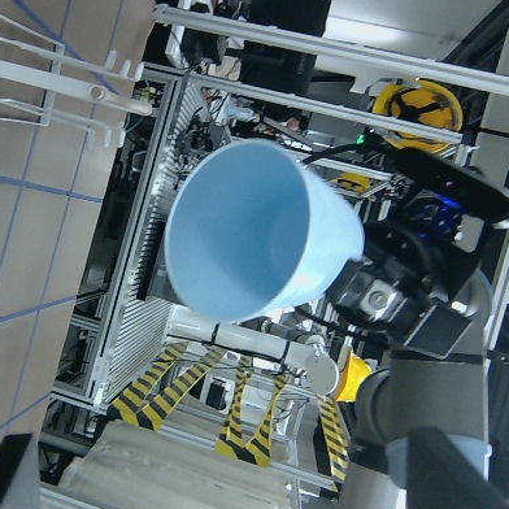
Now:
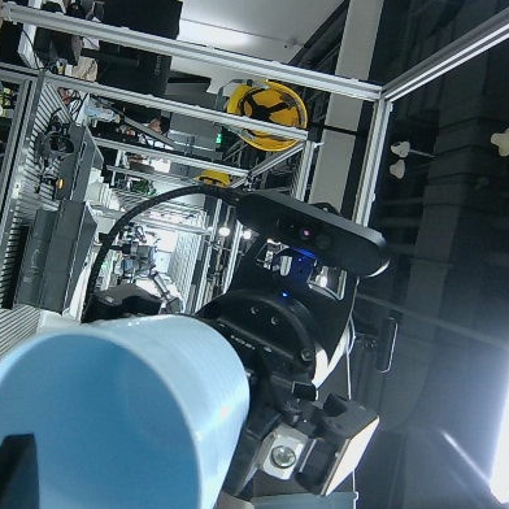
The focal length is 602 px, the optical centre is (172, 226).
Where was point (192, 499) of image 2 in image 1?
moved
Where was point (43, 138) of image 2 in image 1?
[184, 136]
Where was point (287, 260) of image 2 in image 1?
moved
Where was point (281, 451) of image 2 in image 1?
moved
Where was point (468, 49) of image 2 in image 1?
out of view
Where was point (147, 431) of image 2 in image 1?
moved
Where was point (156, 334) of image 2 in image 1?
moved
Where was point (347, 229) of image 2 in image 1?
moved
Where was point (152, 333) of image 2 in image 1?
moved
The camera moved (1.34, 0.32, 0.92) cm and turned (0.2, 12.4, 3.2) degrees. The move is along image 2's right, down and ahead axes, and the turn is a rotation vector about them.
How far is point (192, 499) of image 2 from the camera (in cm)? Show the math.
In image 1: it moved, so can't triangulate
Estimated depth: about 15.5 cm
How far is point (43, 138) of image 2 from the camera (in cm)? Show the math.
In image 1: (184, 136)
Lens distortion: small
With the camera's turn undone = (184, 136) rotated by (-0.2, -12.4, -3.2) degrees = (47, 140)
Parallax in x = 47 - 43 = 4 px, too small to triangulate
Estimated depth: about 211.1 cm
